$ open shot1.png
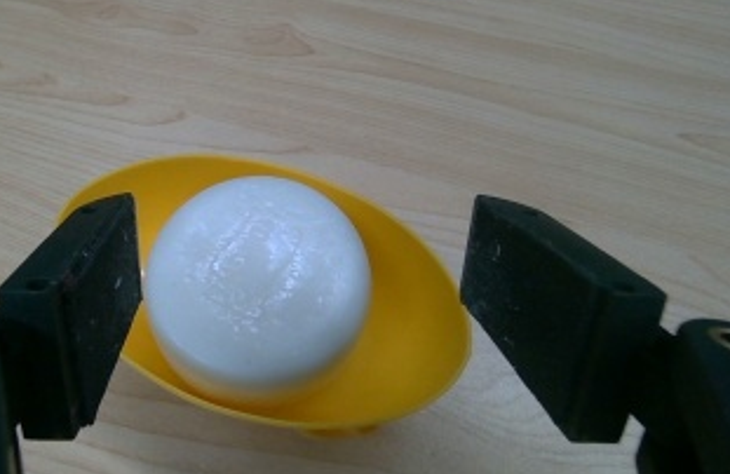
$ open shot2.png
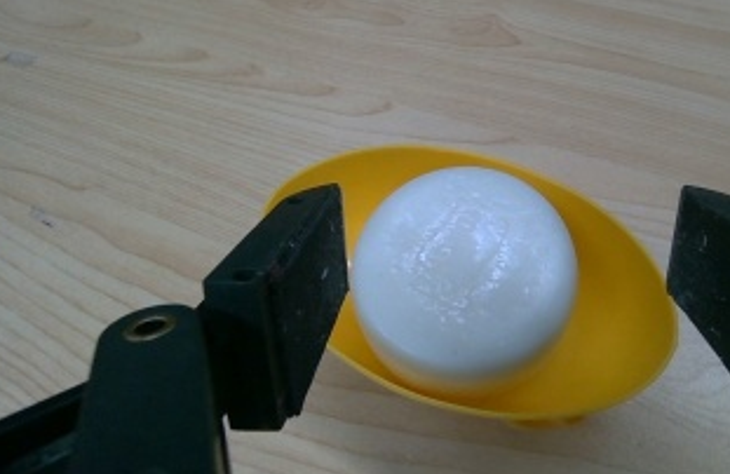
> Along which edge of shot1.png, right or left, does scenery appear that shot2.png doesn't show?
Right
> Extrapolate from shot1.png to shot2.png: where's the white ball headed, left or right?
Right
